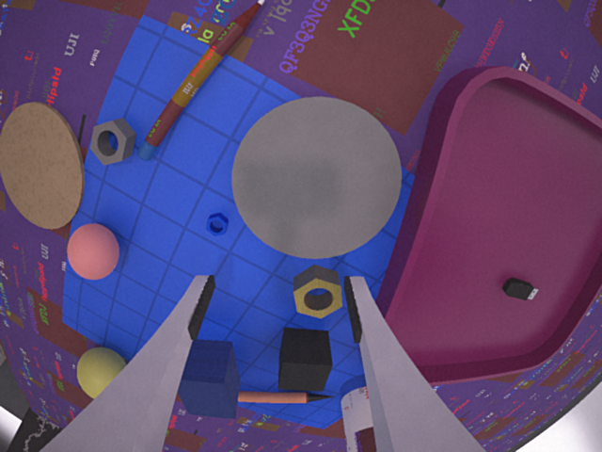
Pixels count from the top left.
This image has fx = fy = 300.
With respect to the fingers, the coaster at (316,177) is located on the right.
To bring the tool in line with the nut at (216,230), nudge it left.
Of the nut at (319,301) and the block at (211,379), the fingertips are closer to the nut.
